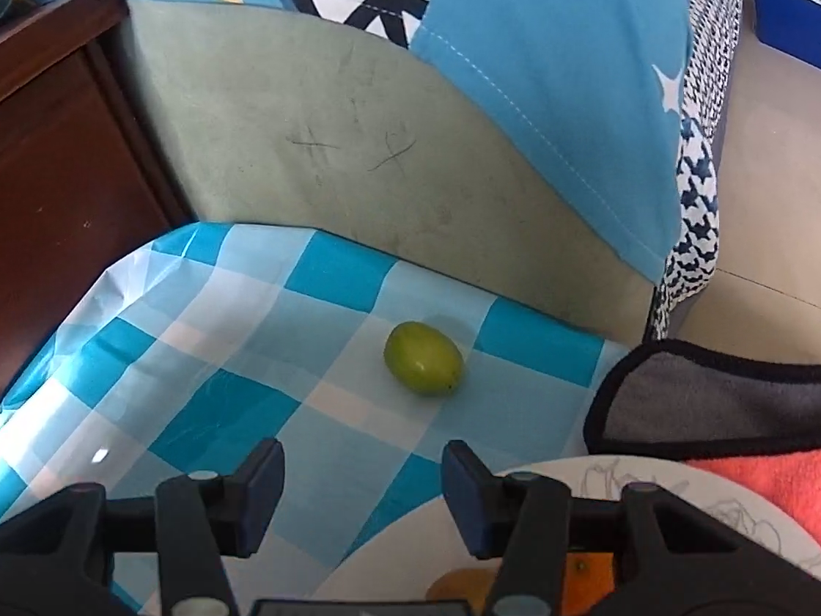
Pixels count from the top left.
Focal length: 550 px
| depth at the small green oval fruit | 22.2 centimeters. |
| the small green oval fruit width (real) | 3.6 centimeters. |
